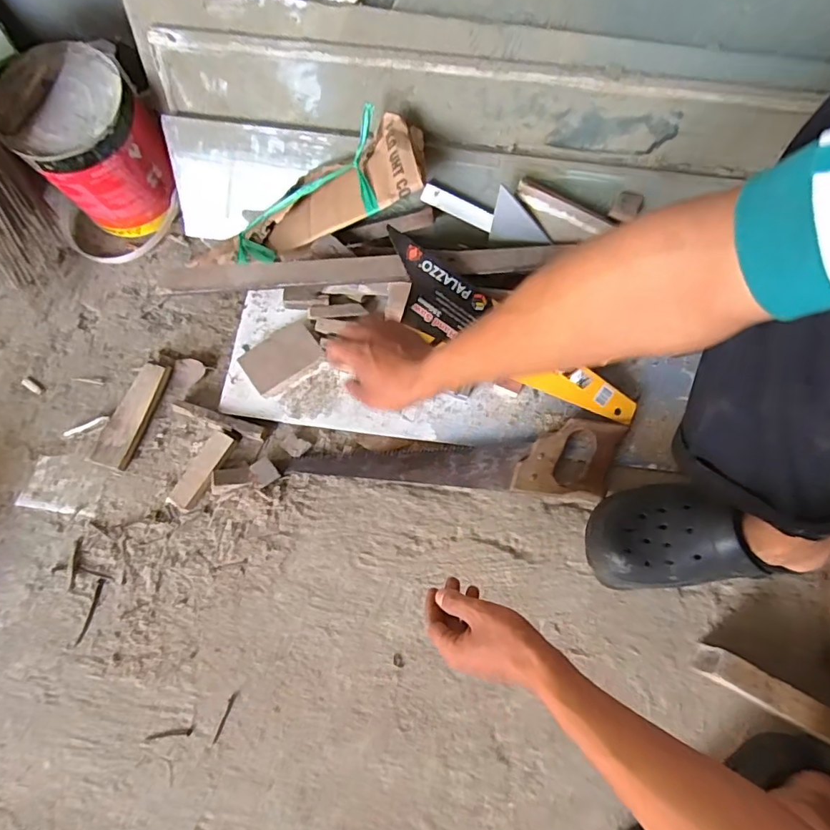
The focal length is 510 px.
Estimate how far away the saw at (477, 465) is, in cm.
63.9
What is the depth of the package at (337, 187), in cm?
61.8
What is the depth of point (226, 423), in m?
0.64
